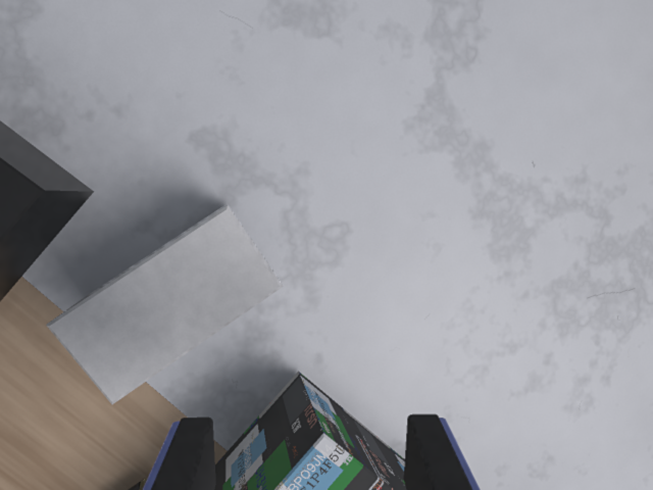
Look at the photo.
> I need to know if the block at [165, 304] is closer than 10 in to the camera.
yes
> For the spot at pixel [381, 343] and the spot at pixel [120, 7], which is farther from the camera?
the spot at pixel [381, 343]
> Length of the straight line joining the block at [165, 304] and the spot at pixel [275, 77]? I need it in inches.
~4.8 in
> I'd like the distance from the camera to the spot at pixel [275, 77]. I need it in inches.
~9.1 in
